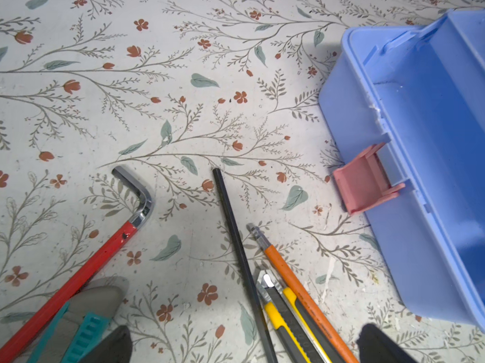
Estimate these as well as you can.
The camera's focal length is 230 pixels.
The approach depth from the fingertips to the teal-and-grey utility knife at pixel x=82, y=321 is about 0.053 meters.
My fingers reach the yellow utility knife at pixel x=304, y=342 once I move 0.050 meters to the right, 0.092 meters down and 0.061 meters forward.
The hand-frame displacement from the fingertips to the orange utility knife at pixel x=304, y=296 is 0.053 meters to the right, 0.068 meters down and 0.085 meters forward.
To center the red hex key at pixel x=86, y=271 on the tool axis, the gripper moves 0.120 meters to the left and 0.034 meters down.
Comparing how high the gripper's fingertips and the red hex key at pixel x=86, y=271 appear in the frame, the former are lower.
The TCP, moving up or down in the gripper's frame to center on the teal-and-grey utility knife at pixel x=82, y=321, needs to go 0.055 meters down.
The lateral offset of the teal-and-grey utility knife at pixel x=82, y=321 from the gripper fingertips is 0.114 meters to the left.
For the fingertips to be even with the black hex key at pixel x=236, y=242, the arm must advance 0.109 meters.
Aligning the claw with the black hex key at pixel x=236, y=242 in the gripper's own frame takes 0.006 meters to the left and 0.032 meters down.
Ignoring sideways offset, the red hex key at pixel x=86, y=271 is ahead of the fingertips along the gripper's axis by 0.078 meters.
